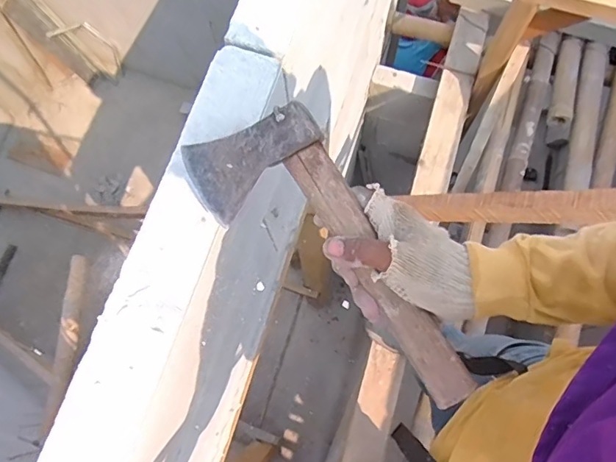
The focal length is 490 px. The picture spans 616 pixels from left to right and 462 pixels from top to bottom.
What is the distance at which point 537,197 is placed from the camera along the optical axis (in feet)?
2.717

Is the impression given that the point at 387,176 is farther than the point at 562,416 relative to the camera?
Yes

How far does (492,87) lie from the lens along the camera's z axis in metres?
1.403

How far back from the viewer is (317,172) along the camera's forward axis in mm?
417

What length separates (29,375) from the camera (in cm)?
195.1

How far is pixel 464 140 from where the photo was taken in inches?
58.53

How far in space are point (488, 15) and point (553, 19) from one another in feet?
1.324

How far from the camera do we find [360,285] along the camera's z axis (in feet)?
1.363

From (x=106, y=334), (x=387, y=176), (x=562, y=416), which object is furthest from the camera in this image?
(x=387, y=176)

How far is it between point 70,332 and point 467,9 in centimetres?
154.9

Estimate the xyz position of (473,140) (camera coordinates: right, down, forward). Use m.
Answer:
(0.487, -0.264, 1.444)

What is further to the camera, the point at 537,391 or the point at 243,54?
the point at 243,54

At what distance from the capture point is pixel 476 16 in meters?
1.563

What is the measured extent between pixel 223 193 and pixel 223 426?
0.538 m

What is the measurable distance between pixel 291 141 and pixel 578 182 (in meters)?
1.248

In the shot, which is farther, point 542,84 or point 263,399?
point 263,399

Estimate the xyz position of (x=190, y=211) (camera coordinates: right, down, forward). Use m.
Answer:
(-0.118, -0.020, 0.494)

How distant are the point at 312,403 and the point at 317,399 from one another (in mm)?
39

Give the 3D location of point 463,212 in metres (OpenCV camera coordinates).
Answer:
(0.296, -0.036, 0.936)

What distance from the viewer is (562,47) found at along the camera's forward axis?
4.996ft

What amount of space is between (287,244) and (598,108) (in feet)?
3.775

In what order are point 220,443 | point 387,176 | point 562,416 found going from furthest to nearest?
point 387,176 > point 220,443 > point 562,416

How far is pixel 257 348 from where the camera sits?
89.5 cm
